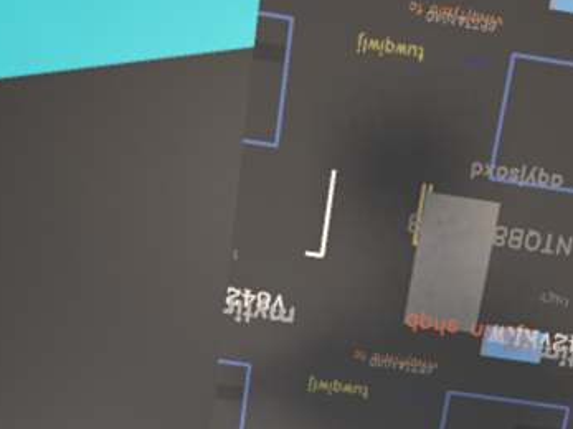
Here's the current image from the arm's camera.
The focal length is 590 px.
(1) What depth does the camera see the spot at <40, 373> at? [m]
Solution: The spot at <40, 373> is at a depth of 0.234 meters.
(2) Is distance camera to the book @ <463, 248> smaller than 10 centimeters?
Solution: no
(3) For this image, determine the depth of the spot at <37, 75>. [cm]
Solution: The spot at <37, 75> appears at a camera distance of 22.6 centimeters.
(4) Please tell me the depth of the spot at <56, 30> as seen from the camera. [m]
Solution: From the viewpoint of this photo, the spot at <56, 30> is 0.225 meters away.
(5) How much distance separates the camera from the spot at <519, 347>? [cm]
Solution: From the lens, the spot at <519, 347> is about 20.4 centimeters away.
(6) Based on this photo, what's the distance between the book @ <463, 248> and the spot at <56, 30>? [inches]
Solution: The straight-line distance between the book @ <463, 248> and the spot at <56, 30> is 6.4 inches.
